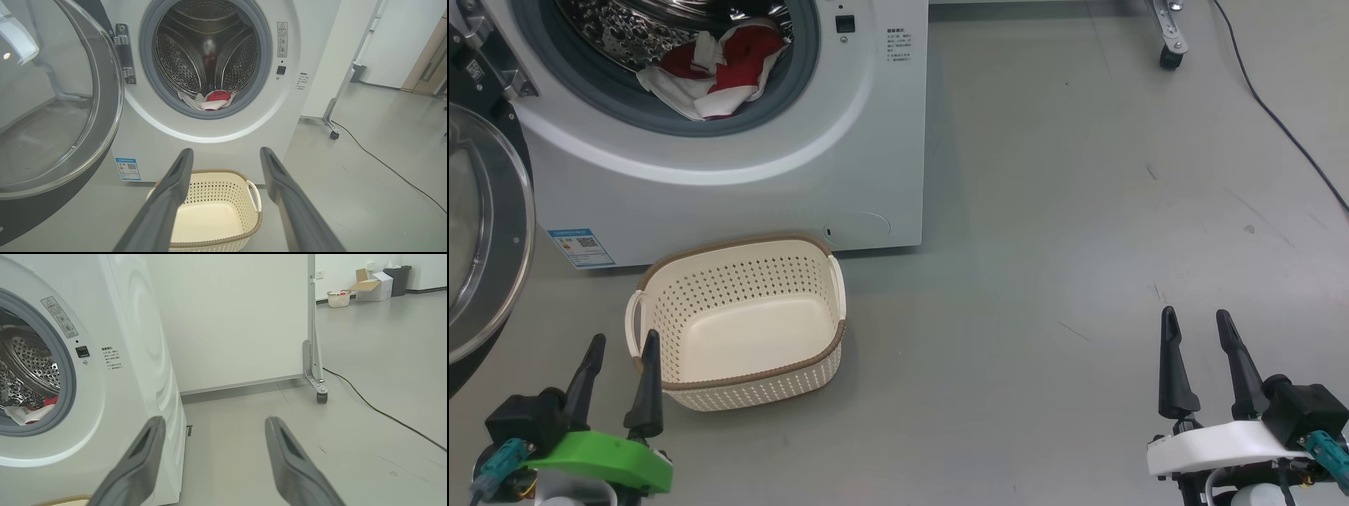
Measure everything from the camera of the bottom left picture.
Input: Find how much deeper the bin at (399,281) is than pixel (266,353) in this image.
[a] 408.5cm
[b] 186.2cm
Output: b
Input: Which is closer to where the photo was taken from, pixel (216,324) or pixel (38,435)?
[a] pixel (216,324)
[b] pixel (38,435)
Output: b
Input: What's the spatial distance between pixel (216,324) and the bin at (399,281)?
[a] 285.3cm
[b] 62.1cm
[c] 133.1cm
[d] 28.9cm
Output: a
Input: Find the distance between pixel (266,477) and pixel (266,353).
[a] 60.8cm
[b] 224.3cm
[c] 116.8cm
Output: a
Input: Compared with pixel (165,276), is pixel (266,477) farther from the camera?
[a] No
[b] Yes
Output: a
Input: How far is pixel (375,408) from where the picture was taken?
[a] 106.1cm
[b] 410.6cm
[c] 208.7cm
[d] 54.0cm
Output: a
